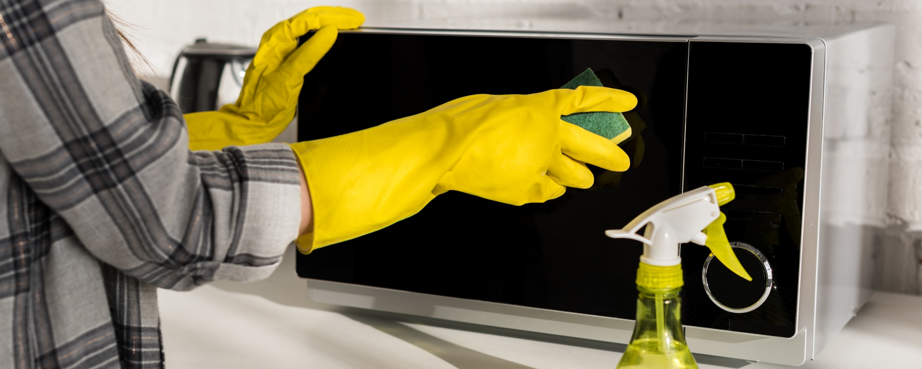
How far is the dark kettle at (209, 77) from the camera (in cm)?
123.4
